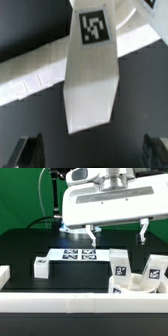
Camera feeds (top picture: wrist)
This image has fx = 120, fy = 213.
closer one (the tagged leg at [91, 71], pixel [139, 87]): the tagged leg at [91, 71]
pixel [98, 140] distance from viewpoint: 30.9 cm
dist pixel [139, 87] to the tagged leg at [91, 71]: 20.9 cm
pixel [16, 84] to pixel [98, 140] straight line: 21.3 cm
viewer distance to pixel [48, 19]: 16.5 cm
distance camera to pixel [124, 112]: 28.0 cm
